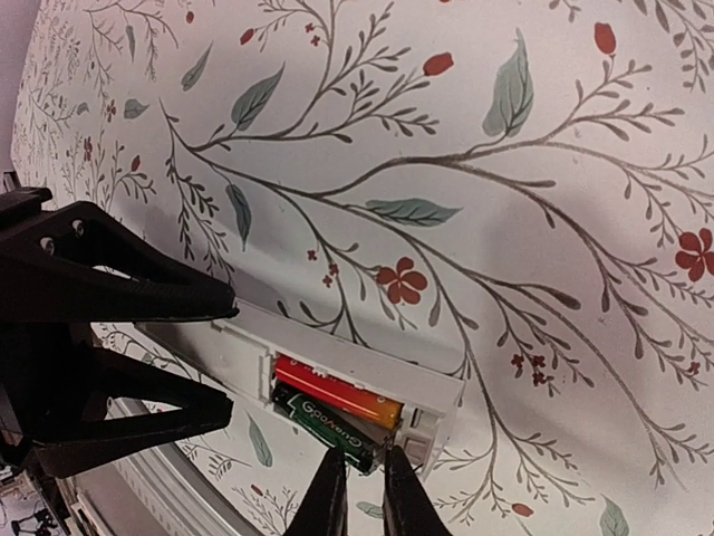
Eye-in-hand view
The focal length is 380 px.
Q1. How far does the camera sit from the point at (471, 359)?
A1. 10.9 centimeters

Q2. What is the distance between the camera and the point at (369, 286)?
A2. 12.2 centimeters

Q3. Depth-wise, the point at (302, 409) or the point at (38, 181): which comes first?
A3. the point at (302, 409)

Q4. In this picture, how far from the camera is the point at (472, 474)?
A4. 11.4 centimeters

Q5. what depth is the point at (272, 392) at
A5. 12.1 centimeters

